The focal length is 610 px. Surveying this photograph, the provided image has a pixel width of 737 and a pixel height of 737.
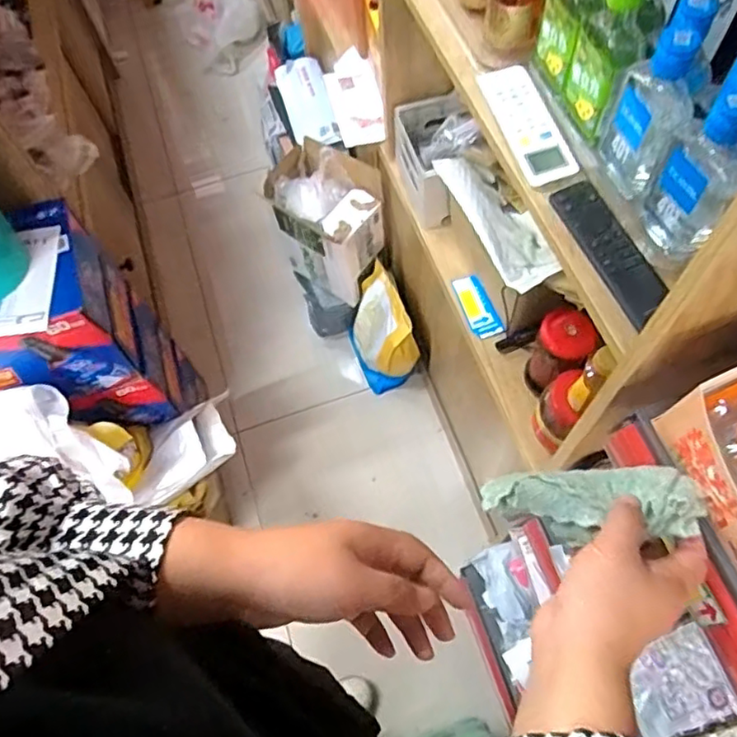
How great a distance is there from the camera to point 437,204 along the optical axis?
949 mm

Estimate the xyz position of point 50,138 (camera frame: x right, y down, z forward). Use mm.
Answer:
(-504, -366, 970)

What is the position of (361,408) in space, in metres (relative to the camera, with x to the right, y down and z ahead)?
(-0.017, 0.096, 1.473)

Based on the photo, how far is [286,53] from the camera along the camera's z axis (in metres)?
1.486

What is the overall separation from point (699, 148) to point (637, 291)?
112mm

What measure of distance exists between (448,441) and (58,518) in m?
1.123

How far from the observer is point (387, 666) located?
49.62 inches

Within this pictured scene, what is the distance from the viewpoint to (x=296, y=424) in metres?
1.479

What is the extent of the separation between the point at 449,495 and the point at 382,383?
0.306 metres

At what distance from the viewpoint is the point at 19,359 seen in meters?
0.903

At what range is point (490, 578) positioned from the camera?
101.1 cm

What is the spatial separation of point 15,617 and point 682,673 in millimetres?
721

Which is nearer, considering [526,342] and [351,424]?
[526,342]

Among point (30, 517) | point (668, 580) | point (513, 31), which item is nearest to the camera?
point (30, 517)

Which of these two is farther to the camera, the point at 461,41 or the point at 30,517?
the point at 461,41

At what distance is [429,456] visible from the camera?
1412mm

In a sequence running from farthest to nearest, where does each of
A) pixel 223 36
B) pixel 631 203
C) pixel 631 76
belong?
pixel 223 36 → pixel 631 203 → pixel 631 76

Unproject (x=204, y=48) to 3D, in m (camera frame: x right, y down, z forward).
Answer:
(-0.544, -1.060, 2.024)

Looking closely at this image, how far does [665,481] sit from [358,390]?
3.663 feet

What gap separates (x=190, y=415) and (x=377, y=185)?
0.591m

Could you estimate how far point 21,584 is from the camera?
229 millimetres

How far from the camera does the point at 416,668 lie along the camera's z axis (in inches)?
48.88

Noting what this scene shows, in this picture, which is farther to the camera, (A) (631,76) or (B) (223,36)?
(B) (223,36)
